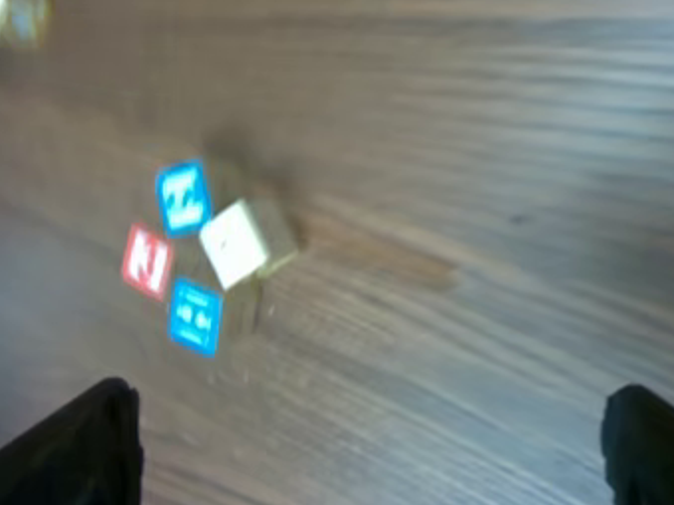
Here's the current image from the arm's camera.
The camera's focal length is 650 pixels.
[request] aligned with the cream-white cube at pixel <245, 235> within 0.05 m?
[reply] no
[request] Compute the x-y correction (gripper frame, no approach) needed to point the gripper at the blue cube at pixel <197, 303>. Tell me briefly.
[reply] Shift 0.093 m left and 0.112 m down.
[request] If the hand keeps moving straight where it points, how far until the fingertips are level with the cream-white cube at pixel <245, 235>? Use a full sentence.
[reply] The axial distance from the jaws to the cream-white cube at pixel <245, 235> is 0.185 m.
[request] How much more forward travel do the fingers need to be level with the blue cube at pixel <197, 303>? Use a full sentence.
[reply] The axial distance from the jaws to the blue cube at pixel <197, 303> is 0.186 m.
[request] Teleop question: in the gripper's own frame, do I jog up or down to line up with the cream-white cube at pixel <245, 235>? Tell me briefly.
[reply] Move down.
